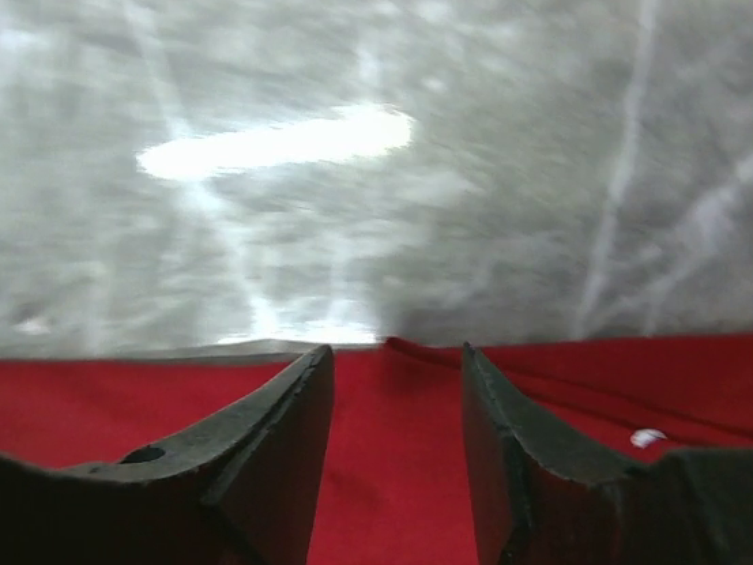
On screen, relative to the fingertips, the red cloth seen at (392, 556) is lower.
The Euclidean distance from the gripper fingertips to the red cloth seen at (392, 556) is 83 millimeters.
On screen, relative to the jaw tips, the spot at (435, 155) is higher.
